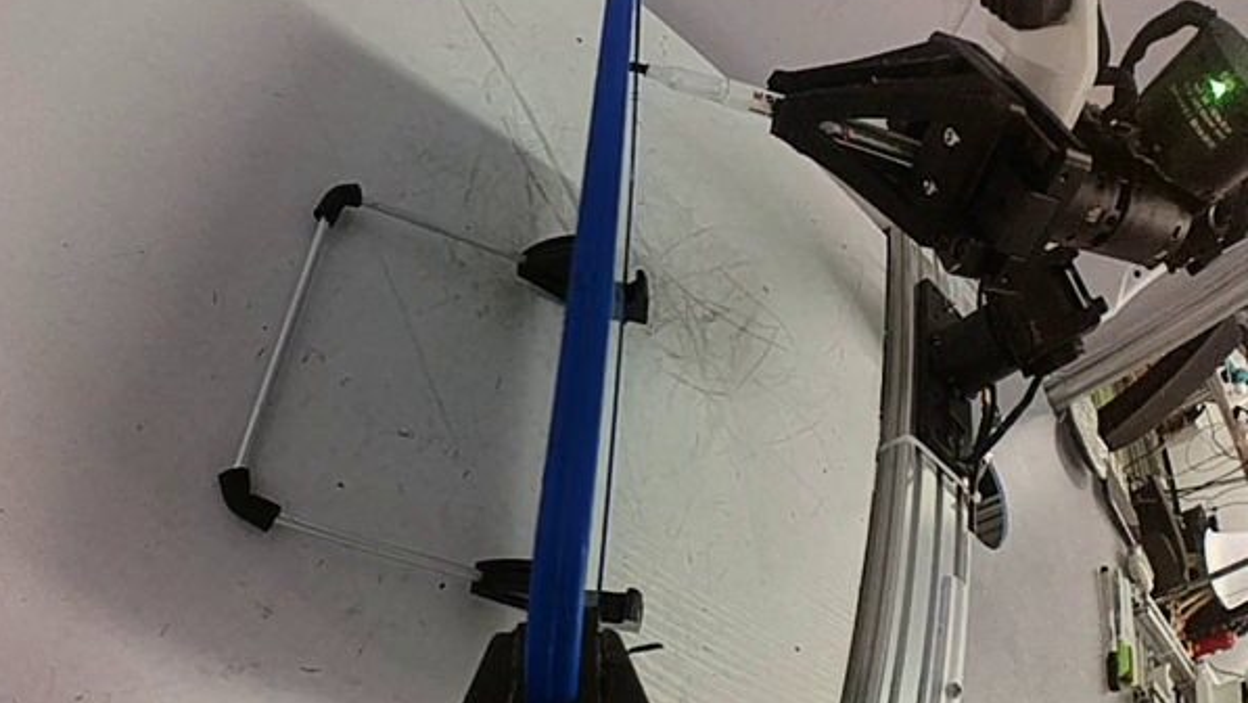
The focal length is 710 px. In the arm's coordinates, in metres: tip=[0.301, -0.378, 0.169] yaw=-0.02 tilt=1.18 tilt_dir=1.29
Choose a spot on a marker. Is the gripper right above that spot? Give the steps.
Marker: at (720, 91)
Going straight down, the gripper lands at: (307, 701)
Error right in the picture ≈ 0.070 m
Error up in the picture ≈ 0.189 m
Picture right, in the arm's axes = (cos(yaw), sin(yaw)) = (cos(-0.02), sin(-0.02)) = (1.000, -0.020)
Picture up, in the arm's axes = (-sin(yaw), cos(yaw)) = (0.020, 1.000)
Move = error right * picture right + error up * picture up = 0.070 * (1.000, -0.020) + 0.189 * (0.020, 1.000) = (0.074, 0.188) m
Target = tip + move = (0.301, -0.378) + (0.074, 0.188) = (0.375, -0.190) m
Distance to move = sqrt(0.074^2 + 0.188^2) = 0.202 m
Lined up (within 0.02 m)? 0.202 >= 0.02, so no
